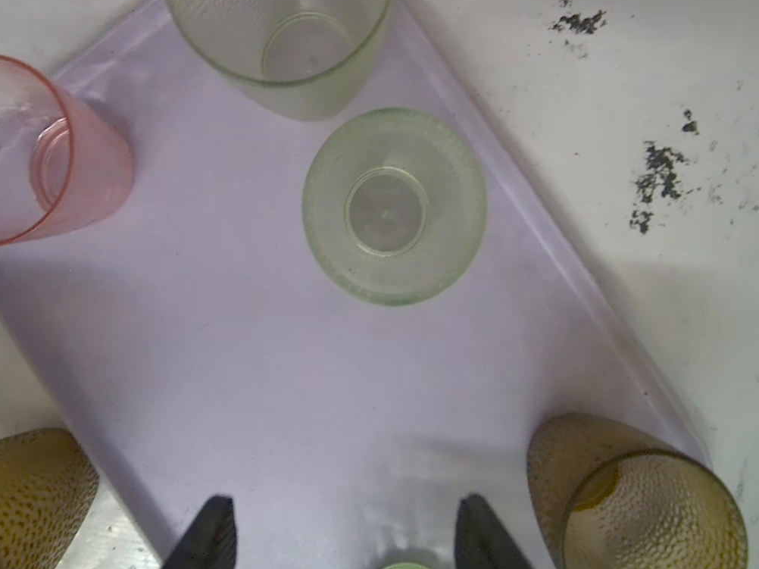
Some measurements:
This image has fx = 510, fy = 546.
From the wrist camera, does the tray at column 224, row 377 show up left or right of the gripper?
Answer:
left
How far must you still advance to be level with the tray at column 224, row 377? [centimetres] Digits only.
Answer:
15.8
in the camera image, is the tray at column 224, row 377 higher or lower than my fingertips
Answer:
higher
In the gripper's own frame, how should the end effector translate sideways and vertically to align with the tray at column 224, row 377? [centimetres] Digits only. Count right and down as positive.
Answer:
[-6.5, 10.9]
